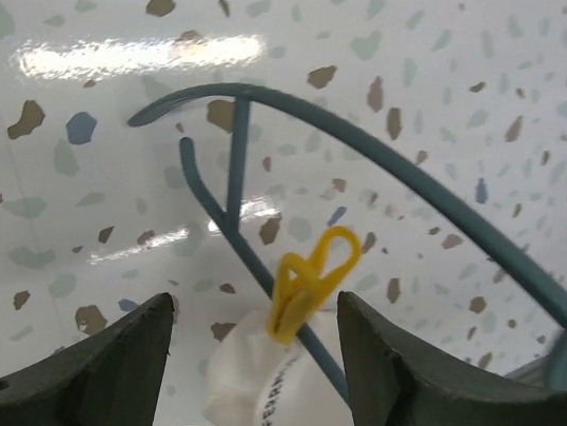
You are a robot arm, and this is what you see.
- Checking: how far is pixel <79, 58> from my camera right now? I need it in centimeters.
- ~18.7 cm
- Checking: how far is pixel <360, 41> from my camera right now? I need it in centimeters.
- ~24.6 cm
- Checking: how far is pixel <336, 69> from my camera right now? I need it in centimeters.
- ~24.4 cm
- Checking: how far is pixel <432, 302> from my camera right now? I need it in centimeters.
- ~32.4 cm
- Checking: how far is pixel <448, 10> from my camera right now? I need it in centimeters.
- ~26.8 cm
